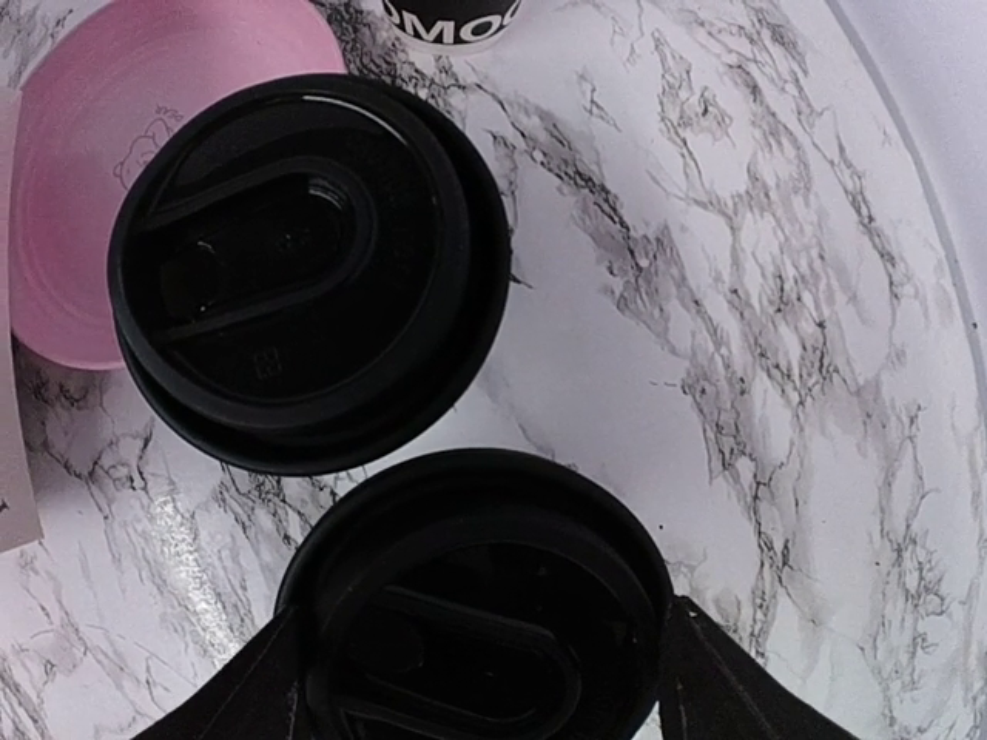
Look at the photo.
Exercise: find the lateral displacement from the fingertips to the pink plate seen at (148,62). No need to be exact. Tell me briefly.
Best guess: 17 cm to the left.
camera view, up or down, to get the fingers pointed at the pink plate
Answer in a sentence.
Shift up, then it points at the pink plate.
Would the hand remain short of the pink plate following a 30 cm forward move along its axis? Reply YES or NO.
NO
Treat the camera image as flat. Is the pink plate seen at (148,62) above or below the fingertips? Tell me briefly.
The pink plate seen at (148,62) appears above the fingertips in the camera image.
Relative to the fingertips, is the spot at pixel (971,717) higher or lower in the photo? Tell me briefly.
In the photo, the spot at pixel (971,717) appears lower than the fingertips.
